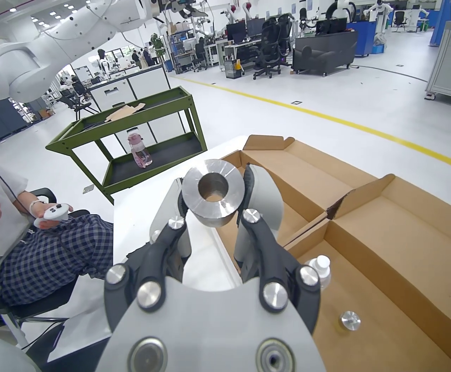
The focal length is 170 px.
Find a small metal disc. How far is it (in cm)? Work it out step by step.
Pixel: (350, 321)
Opposite edges: (342, 313), (358, 328)
Size in pixels = √((358 - 342)² + (328 - 313)²) = 22 px
True size ≈ 2.9 cm
Depth = focal length · true size / size in pixels = 170 · 2.9 / 22 = 22.4 cm
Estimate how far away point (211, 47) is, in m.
5.217
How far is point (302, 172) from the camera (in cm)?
47.3
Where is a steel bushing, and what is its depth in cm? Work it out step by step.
Pixel: (226, 211)
Opposite edges: (190, 210), (238, 171)
Size in pixels = √((238 - 190)² + (210 - 171)²) = 62 px
True size ≈ 3.9 cm
Depth = focal length · true size / size in pixels = 170 · 3.9 / 62 = 10.7 cm
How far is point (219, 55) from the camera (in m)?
4.722
